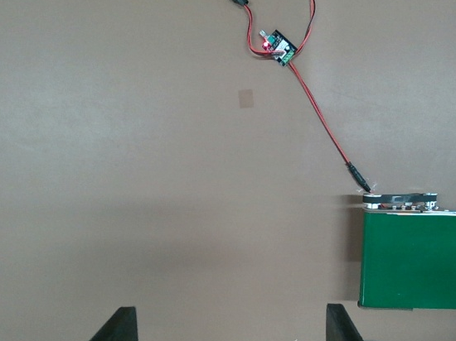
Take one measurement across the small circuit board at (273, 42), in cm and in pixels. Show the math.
Actual size ≈ 6.6 cm
Opposite edges: (262, 31), (290, 59)
Size in pixels = √((290 - 262)² + (59 - 31)²) = 40 px
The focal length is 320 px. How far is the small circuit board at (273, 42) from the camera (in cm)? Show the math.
Depth = focal length × actual size / size in pixels = 320 × 6.6 / 40 = 52.8 cm
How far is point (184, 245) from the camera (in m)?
0.570
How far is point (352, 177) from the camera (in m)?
0.542
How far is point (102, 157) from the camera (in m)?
0.558
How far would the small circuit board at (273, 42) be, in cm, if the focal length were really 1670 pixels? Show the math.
Depth = focal length × actual size / size in pixels = 1670 × 6.6 / 40 = 275.6 cm
